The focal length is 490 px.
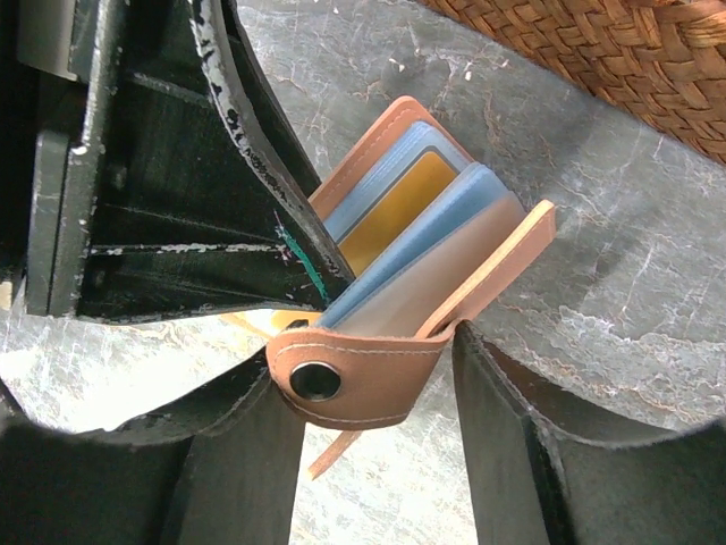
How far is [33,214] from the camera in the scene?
0.097 meters

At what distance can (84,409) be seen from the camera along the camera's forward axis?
28.3 cm

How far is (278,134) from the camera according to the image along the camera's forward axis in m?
0.152

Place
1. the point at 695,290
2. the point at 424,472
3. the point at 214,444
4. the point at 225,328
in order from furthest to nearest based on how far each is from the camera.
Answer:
the point at 225,328 → the point at 424,472 → the point at 695,290 → the point at 214,444

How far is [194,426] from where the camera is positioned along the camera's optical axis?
73 mm

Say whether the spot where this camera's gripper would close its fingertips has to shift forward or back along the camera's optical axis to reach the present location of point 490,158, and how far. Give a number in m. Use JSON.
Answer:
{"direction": "forward", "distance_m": 0.053}

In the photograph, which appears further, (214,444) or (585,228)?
(585,228)

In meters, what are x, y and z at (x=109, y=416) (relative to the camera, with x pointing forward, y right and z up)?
(0.275, -0.139, -0.079)

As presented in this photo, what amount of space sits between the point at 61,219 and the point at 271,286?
0.056 metres

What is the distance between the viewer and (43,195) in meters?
0.095

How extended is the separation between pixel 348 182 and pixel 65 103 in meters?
0.086

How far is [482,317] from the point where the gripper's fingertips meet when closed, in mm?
66

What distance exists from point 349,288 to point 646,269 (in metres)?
0.116

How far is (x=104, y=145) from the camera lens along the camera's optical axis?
0.094 m

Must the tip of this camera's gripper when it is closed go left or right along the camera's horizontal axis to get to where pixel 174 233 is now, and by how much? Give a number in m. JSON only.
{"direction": "left", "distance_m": 0.051}

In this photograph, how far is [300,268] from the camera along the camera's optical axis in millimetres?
142

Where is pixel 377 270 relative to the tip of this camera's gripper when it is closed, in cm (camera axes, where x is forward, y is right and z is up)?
(-1.4, -0.2, 1.8)

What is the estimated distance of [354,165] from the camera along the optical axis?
0.160m

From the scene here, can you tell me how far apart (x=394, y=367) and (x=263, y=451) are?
3.5 cm

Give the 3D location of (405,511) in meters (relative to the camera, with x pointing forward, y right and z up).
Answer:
(0.207, 0.018, -0.102)

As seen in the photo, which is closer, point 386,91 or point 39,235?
point 39,235

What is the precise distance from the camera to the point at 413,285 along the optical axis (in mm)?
132

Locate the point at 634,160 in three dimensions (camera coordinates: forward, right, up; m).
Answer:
(0.180, 0.103, 0.042)

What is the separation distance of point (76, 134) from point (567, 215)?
165mm

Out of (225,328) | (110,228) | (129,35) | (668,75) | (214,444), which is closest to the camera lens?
(214,444)

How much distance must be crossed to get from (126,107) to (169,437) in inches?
2.74
